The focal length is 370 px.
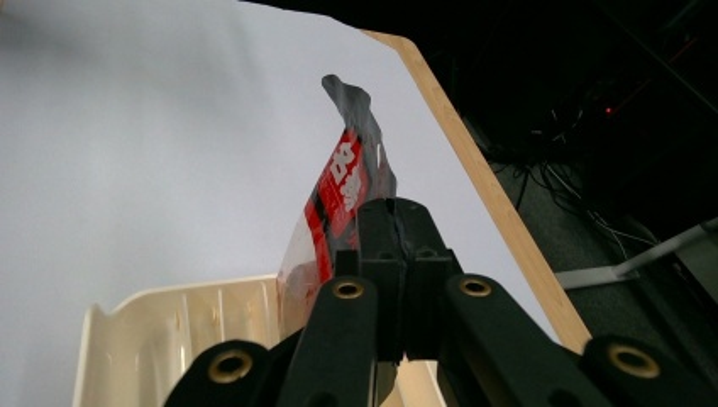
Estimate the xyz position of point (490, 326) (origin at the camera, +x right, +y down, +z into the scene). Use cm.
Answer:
(2.2, 2.1, 6.2)

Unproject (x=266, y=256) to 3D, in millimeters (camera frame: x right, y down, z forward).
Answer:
(-81, 48, 327)

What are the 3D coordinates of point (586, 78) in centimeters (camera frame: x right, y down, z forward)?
(94.5, -51.4, 151.3)

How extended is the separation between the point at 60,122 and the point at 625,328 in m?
1.781

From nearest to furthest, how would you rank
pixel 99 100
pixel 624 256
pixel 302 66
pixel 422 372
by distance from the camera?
1. pixel 422 372
2. pixel 99 100
3. pixel 302 66
4. pixel 624 256

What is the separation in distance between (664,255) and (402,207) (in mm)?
1711

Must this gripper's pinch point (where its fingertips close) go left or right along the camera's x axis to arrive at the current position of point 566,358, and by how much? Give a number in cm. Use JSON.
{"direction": "right", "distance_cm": 2.2}

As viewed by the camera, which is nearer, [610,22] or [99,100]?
[99,100]

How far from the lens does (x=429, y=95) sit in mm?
612

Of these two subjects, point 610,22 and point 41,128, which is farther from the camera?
point 610,22

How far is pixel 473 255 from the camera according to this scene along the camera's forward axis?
41.8 centimetres

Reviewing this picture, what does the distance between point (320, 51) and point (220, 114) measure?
0.211m

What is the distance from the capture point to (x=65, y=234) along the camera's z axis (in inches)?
10.94

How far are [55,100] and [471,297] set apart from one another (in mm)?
421

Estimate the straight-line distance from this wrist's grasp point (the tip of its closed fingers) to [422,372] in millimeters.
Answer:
184

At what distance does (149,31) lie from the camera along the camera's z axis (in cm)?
43.7

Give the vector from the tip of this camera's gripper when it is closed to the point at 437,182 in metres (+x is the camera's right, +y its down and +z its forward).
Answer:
(0.092, -0.033, 0.357)

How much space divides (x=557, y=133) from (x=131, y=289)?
1.926 m

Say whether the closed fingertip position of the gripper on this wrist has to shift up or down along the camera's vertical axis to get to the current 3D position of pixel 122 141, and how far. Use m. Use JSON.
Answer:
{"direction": "up", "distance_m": 0.064}

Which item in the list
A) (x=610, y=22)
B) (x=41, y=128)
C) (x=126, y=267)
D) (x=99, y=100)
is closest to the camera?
(x=126, y=267)

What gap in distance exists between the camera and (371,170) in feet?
0.414

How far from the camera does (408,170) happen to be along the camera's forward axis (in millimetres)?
463

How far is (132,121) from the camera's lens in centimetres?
35.7

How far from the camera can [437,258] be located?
8.1cm

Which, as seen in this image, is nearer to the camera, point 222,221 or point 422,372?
point 422,372

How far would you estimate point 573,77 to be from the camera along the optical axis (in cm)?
143.4

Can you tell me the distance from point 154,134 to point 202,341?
21.0 centimetres
